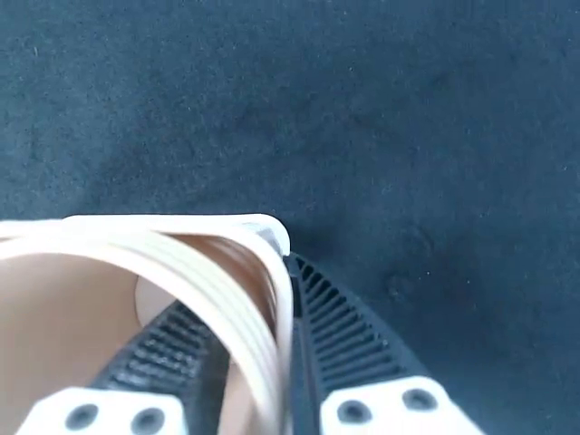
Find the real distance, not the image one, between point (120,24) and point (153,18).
about 2.0 cm
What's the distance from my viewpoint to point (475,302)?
about 23.7 cm
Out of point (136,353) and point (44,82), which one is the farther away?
point (44,82)
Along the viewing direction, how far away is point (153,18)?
about 24.4 cm
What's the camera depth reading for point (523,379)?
about 23.6 cm
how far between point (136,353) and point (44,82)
about 21.8 cm
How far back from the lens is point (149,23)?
about 24.4 cm
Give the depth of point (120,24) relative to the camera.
about 24.4 cm
